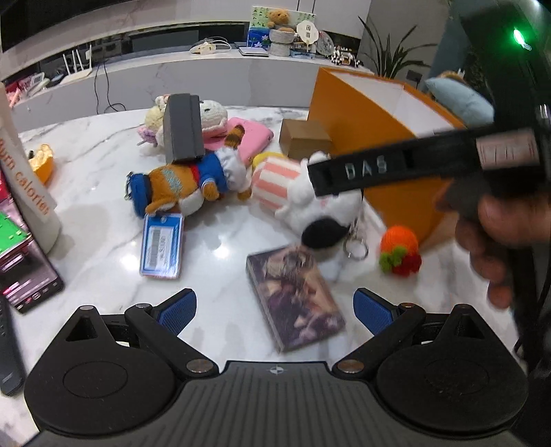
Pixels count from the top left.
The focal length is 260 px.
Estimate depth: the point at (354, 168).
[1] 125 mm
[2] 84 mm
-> 1
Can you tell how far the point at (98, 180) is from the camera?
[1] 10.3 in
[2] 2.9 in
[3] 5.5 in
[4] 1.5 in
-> 1
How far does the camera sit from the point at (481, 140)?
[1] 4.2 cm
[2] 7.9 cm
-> 2
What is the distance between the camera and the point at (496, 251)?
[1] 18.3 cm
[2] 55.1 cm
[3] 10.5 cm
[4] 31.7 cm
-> 3
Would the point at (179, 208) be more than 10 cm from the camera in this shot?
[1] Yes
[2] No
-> 1
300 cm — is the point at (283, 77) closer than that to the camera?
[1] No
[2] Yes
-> 2
